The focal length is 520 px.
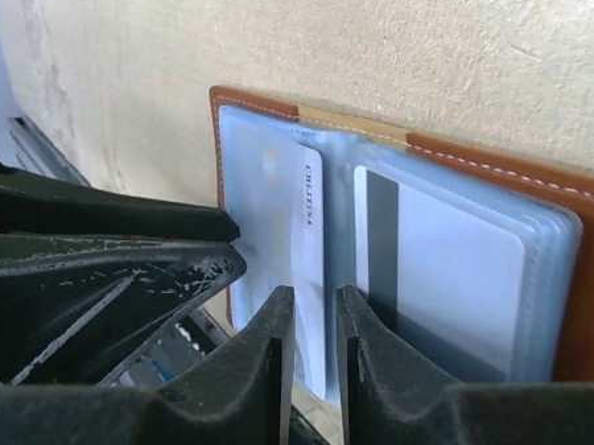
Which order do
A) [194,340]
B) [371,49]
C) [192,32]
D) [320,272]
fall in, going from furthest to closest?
[194,340] > [192,32] > [320,272] > [371,49]

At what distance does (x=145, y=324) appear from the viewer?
0.577ft

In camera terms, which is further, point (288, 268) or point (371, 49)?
point (288, 268)

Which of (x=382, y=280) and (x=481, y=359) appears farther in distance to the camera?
(x=382, y=280)

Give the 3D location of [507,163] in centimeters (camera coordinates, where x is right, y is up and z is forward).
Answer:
(4.2, 1.2, 10.2)

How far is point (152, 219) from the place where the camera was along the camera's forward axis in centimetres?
18.4

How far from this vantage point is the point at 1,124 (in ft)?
2.032

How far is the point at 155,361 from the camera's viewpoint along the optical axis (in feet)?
1.199

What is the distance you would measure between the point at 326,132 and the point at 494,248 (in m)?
0.062

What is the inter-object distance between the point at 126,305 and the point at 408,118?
107 millimetres

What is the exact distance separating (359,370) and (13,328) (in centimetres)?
12.1

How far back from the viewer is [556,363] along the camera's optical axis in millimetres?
104

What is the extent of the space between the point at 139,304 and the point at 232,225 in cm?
4.4

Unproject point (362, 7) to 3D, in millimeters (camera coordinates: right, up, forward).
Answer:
(16, 52, 127)

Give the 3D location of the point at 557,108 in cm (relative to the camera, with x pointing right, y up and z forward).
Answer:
(4.8, 2.1, 9.3)

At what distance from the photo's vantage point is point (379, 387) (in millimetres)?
75

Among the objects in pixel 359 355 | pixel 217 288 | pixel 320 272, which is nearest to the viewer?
pixel 359 355

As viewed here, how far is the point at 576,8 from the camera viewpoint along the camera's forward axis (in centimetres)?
8.6

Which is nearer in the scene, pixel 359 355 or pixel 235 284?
pixel 359 355

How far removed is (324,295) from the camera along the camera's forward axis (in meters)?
0.157

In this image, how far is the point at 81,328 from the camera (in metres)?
0.167

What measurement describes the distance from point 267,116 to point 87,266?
0.235 ft

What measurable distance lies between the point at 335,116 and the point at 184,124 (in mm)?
108
